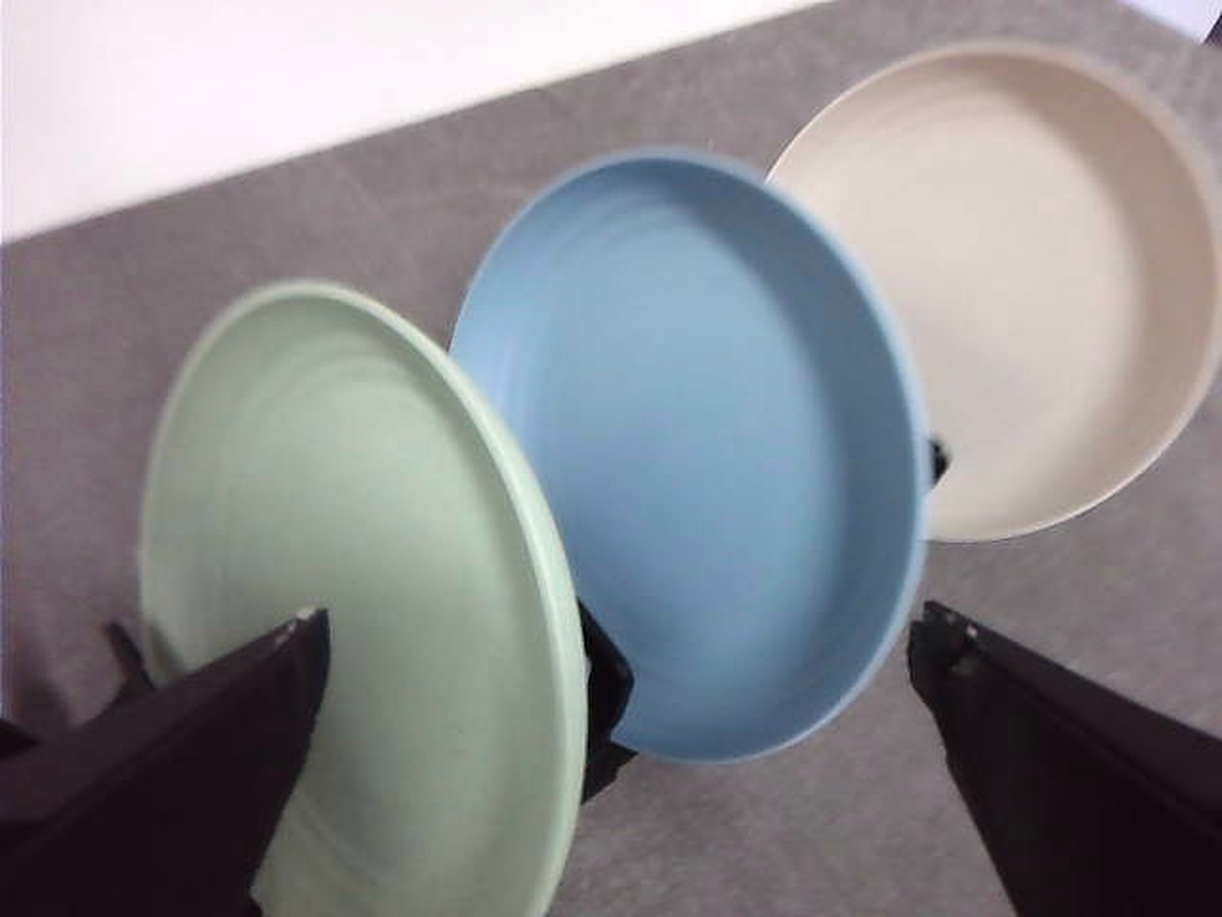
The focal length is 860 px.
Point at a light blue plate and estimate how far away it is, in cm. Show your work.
Pixel: (694, 363)
Endpoints: (598, 162), (832, 714)
Span in the image = sqrt((832 - 598)^2 + (714 - 162)^2) = 600 px
Actual span ≈ 18.9 cm
Distance = focal length * actual span / span in the image = 860 * 18.9 / 600 = 27.1 cm
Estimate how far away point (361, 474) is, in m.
0.251
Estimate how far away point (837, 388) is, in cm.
25.0
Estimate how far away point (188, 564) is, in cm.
30.3
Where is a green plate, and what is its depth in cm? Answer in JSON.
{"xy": [337, 472], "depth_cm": 25.8}
